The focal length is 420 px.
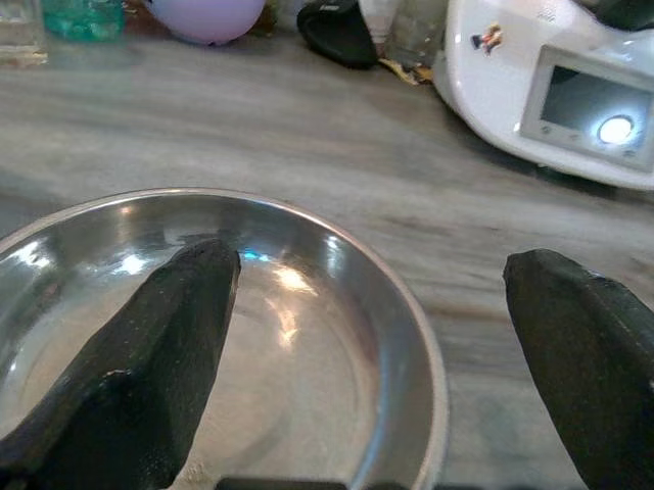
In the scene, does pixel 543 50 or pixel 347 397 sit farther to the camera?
pixel 543 50

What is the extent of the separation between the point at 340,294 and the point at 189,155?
0.143 meters

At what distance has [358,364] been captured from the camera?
0.165 m

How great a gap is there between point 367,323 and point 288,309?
0.111 ft

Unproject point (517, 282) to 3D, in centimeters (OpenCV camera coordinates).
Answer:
(4.5, 1.0, 9.6)

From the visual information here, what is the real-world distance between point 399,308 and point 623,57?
1.126 feet

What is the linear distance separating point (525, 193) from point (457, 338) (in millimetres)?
193

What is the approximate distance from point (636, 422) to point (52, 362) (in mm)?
164

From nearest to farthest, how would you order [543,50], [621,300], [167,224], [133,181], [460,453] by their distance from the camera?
[621,300]
[460,453]
[167,224]
[133,181]
[543,50]

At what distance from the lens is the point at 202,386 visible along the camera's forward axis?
79mm

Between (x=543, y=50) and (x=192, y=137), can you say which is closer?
(x=192, y=137)

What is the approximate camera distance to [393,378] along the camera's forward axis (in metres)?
0.156

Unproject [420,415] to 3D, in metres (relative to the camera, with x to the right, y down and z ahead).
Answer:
(0.032, 0.059, 0.136)

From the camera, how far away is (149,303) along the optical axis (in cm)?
6.9

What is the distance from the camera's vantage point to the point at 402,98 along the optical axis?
0.447m

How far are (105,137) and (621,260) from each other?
34.9 cm

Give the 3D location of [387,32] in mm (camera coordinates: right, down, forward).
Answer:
(82, -268, 538)

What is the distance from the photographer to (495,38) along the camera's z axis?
1.155ft

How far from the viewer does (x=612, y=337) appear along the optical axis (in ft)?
0.216

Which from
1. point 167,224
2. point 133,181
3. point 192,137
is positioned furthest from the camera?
point 192,137

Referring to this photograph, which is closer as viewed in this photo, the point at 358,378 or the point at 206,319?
the point at 206,319

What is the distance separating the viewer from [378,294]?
0.569 ft

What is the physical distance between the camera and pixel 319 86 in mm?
417
